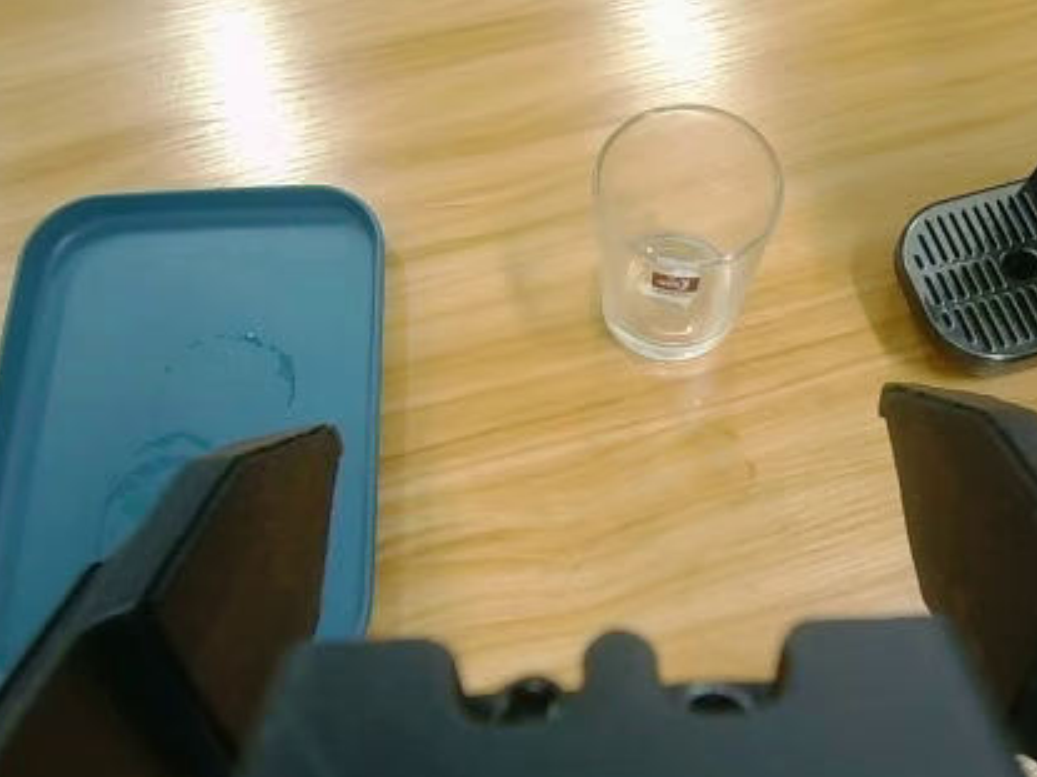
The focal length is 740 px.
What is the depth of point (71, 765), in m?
0.07
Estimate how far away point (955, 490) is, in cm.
10.2
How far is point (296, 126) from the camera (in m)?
0.38
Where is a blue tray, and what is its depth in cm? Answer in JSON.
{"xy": [181, 323], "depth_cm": 34.6}
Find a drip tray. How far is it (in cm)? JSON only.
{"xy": [993, 286], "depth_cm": 33.0}
